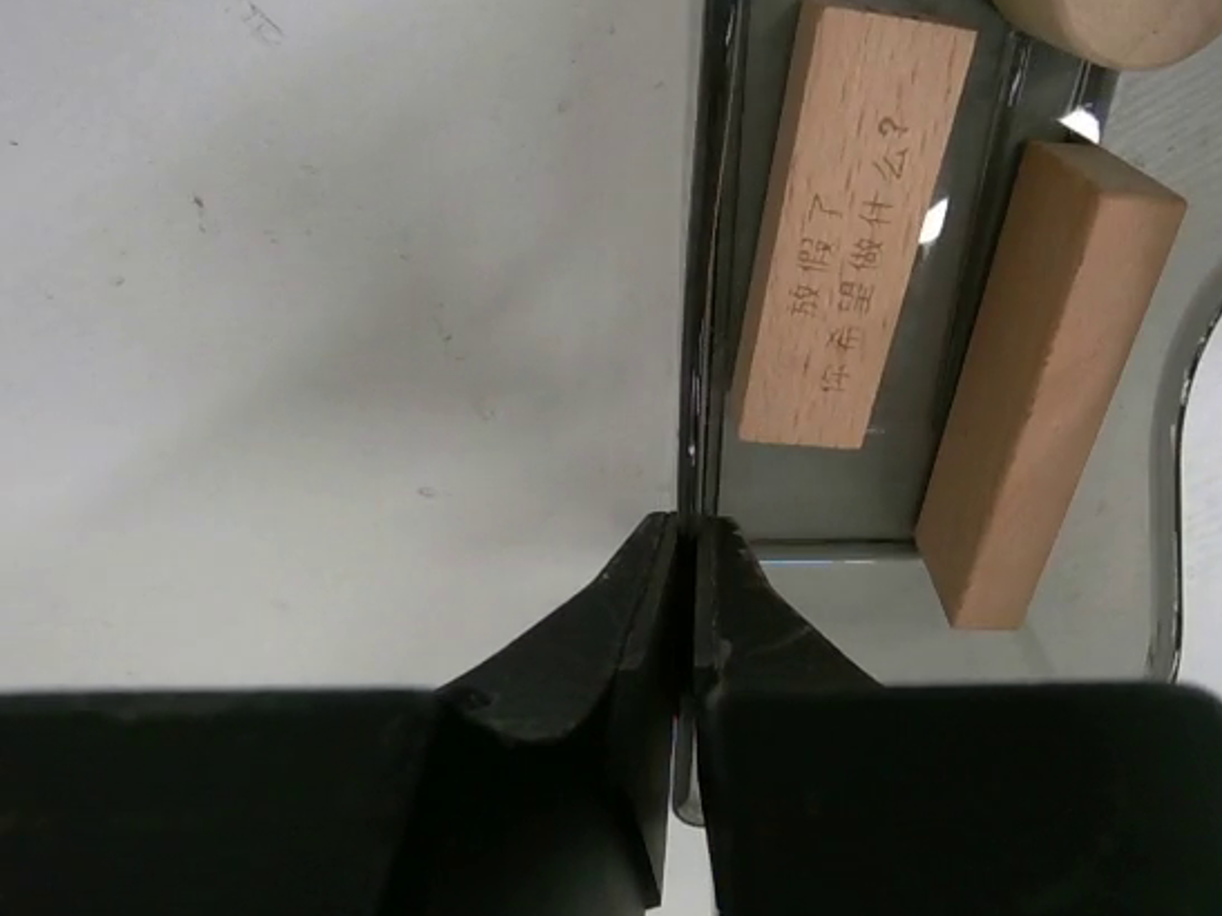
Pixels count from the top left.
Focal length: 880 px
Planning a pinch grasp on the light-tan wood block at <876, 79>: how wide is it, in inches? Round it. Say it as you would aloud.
one inch
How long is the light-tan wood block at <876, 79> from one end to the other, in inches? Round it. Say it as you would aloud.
three inches
